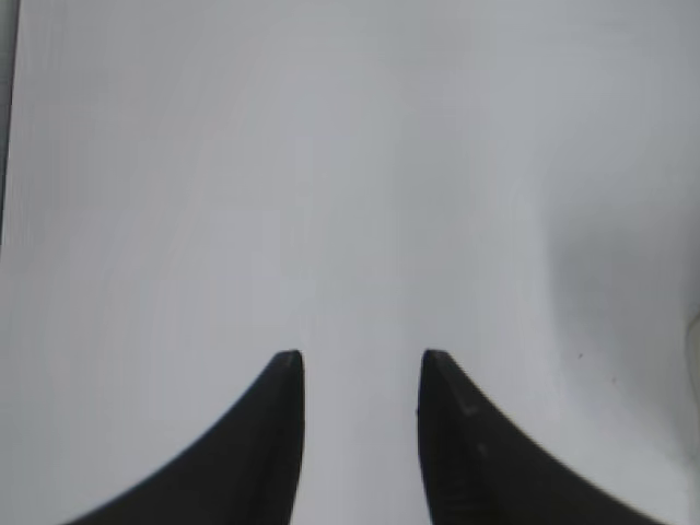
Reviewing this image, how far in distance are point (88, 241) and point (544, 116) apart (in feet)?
1.184

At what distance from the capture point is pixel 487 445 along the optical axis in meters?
0.080

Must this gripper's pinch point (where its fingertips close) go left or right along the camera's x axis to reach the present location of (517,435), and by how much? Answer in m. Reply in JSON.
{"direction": "right", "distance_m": 0.023}

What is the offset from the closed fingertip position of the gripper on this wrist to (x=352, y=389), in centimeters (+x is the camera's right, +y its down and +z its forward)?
(-0.1, 7.1, 27.5)

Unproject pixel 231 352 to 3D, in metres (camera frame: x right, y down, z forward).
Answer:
(-0.088, 0.080, 0.400)

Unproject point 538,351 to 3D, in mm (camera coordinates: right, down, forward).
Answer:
(138, 78, 395)

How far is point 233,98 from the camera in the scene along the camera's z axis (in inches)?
16.63

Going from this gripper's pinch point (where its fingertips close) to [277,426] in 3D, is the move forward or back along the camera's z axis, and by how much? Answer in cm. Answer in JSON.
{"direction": "back", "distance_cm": 3.3}

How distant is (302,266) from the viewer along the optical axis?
40.6cm

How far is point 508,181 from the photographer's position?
0.410 meters

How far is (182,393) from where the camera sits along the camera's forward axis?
0.397m

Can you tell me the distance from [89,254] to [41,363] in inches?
3.42

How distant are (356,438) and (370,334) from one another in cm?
7.5

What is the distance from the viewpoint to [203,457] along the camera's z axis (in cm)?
7.6

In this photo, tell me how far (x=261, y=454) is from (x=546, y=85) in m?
0.407

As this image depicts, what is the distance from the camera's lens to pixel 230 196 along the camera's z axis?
16.28 inches

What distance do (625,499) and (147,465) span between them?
34.1cm

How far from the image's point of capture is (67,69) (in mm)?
429

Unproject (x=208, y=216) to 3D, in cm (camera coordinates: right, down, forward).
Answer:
(-10.8, -2.2, 41.2)

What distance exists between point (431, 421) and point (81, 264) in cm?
37.6

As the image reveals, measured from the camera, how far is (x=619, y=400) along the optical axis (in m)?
0.391

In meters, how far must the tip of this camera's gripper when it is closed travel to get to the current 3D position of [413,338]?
0.284
